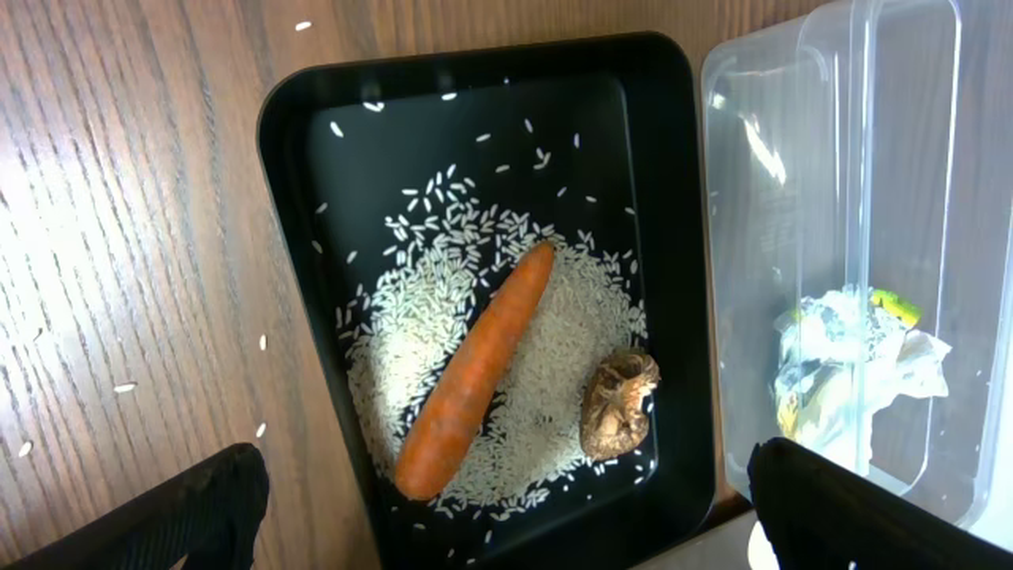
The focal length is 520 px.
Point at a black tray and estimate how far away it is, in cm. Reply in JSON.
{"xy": [475, 56], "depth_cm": 19.7}
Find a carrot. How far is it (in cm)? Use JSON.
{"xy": [475, 368], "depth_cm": 23.8}
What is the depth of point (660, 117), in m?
0.251
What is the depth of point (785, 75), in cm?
30.0
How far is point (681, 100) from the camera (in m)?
0.239
